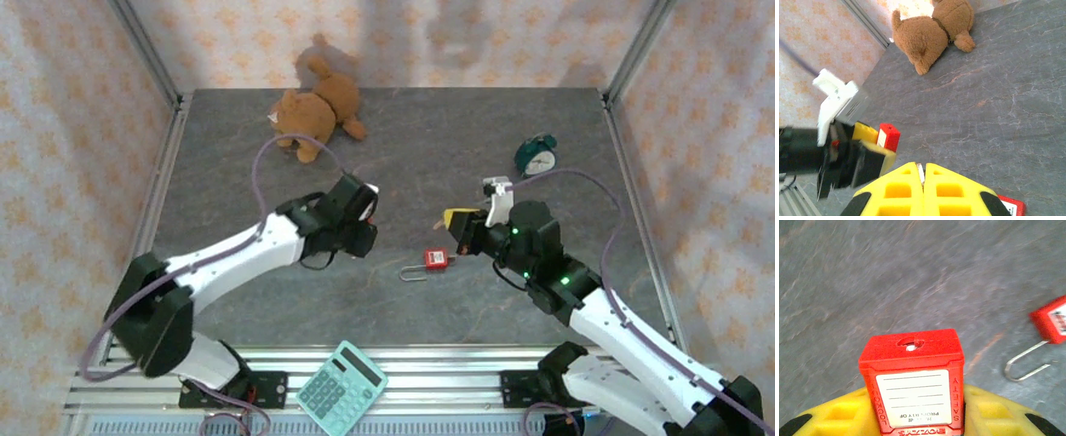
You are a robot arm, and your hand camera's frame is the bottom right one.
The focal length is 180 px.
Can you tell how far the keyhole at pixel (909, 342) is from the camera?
Approx. 7.3 cm
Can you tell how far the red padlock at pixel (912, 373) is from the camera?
Approx. 6.4 cm
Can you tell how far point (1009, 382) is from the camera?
Approx. 19.4 cm
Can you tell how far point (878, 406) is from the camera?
Approx. 6.9 cm
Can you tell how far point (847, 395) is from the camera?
Approx. 7.8 cm
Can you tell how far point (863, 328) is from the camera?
Approx. 19.6 cm
